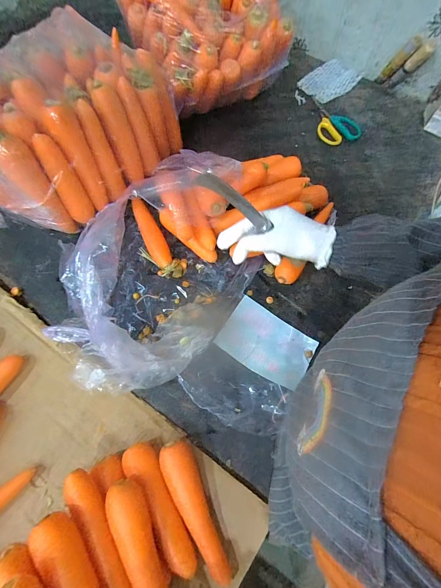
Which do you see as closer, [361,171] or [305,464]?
[305,464]

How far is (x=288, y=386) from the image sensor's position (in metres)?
0.399

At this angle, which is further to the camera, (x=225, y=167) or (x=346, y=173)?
(x=346, y=173)

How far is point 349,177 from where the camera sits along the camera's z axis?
554 millimetres

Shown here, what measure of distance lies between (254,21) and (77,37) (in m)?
0.292

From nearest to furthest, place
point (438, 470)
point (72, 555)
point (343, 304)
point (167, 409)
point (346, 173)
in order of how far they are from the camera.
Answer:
point (438, 470)
point (72, 555)
point (167, 409)
point (343, 304)
point (346, 173)

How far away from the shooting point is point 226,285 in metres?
0.479

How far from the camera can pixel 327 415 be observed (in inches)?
7.48

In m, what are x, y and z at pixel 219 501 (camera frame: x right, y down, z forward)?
(-0.001, 0.272, 0.363)

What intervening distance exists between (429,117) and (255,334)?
1.957 feet

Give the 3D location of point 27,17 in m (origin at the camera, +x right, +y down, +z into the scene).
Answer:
(-0.538, -0.772, 0.772)

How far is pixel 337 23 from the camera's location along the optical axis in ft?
1.972

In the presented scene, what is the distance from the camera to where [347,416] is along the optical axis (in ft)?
0.581

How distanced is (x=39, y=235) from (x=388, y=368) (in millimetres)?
578

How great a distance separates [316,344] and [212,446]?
0.712ft

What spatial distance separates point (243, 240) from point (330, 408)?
9.87 inches

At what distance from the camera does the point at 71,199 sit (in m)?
0.436

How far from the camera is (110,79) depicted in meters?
0.401

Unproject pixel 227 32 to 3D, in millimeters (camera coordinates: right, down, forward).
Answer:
(12, -451, 476)

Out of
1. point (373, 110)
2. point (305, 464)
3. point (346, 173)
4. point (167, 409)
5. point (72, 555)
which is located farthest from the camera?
point (373, 110)

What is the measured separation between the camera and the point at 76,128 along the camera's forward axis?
38.7 centimetres

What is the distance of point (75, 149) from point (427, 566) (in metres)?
0.524

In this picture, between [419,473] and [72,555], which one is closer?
[419,473]
